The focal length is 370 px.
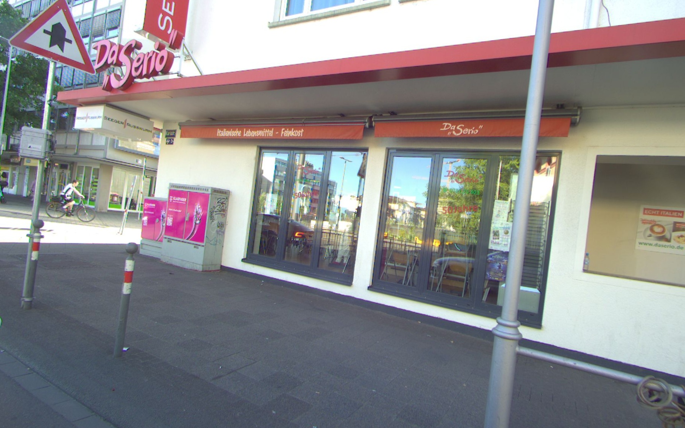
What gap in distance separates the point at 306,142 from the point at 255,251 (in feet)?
8.50

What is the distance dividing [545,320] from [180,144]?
8536mm

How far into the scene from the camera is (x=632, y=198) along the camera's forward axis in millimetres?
6271

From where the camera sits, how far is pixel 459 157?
5.85 meters

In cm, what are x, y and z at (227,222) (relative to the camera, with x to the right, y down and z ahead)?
(-253, 18, 826)

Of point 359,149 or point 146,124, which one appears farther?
point 146,124

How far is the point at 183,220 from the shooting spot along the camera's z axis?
8242 millimetres

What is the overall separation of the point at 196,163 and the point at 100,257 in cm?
286

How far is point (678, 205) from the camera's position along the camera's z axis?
5973mm

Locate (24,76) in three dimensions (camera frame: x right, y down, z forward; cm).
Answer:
(-1993, -829, 2409)

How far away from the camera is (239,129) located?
25.4 ft

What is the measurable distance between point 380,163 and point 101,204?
24.6 m

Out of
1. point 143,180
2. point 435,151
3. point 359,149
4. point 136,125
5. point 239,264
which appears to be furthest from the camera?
point 143,180

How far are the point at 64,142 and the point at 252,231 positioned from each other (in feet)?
91.0

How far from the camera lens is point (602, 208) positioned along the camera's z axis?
6.47 meters

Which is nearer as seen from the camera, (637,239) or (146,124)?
(637,239)

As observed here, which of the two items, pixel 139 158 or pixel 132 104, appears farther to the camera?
pixel 139 158

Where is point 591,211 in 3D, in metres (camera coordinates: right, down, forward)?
(3.29, -0.02, 4.86)

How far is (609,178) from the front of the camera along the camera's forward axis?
647 cm

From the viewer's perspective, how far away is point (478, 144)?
5.69 m

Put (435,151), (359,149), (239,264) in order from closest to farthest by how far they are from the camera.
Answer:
(435,151), (359,149), (239,264)

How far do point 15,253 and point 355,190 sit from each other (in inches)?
480

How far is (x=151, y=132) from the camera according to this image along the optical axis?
9586 millimetres
